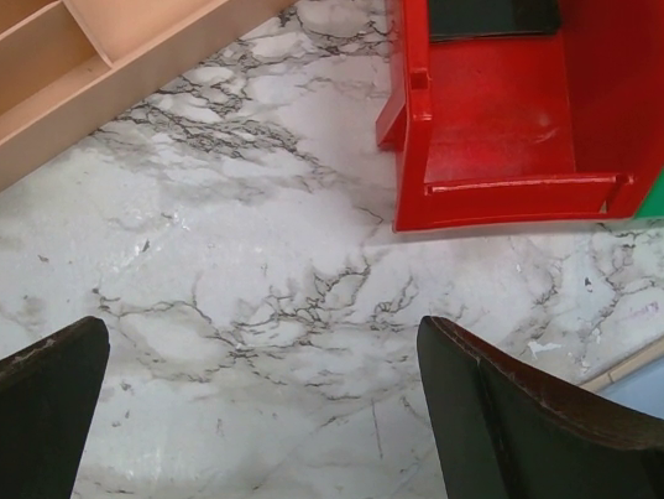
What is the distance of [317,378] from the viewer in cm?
28.4

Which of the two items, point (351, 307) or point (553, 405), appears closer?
point (553, 405)

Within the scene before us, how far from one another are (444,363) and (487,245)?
0.599ft

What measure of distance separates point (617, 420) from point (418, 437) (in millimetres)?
220

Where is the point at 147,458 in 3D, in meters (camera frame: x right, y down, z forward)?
(-0.097, 0.110, 0.272)

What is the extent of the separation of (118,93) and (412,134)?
5.95 inches

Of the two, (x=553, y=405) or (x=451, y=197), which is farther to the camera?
(x=451, y=197)

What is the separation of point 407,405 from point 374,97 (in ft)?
0.553

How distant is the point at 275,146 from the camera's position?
29.3 cm

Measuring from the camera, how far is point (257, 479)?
0.908 feet

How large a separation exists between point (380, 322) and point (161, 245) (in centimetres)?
12.5

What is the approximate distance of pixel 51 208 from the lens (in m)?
0.278

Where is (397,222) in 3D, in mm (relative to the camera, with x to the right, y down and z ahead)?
(31, -13, 263)

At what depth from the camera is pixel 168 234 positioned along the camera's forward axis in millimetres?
283

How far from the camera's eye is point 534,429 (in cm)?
8.4

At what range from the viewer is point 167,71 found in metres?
0.278

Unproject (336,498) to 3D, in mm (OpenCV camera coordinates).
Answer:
(2, 131, 280)

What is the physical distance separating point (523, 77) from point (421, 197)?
11.4 centimetres

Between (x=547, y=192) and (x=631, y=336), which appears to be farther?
(x=631, y=336)

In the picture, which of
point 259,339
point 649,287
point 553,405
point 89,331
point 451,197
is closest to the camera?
point 553,405

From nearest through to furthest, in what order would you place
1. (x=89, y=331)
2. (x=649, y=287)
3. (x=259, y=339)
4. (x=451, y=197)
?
(x=89, y=331), (x=451, y=197), (x=259, y=339), (x=649, y=287)

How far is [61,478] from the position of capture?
0.112m

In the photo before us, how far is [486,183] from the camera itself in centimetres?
25.5
